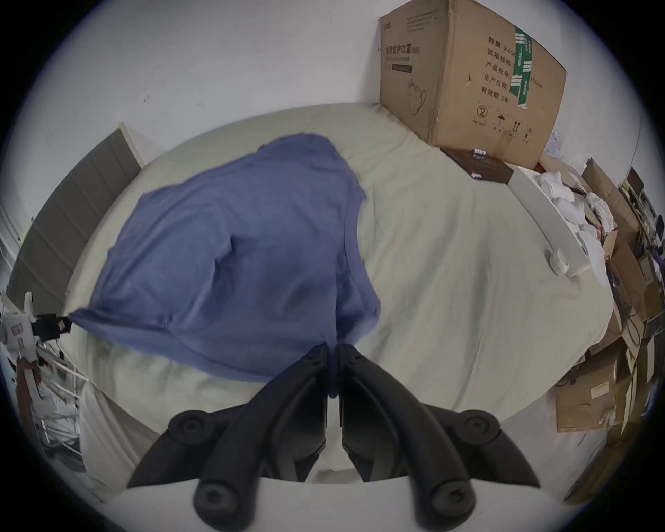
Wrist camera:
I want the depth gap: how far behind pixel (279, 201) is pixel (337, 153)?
7.2 centimetres
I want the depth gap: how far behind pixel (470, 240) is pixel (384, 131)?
23.8 centimetres
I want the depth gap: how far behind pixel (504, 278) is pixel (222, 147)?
32.4 centimetres
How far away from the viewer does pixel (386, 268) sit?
23.5 centimetres
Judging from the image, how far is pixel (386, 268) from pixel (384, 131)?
49.0 centimetres
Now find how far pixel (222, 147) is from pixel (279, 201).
48.7 centimetres
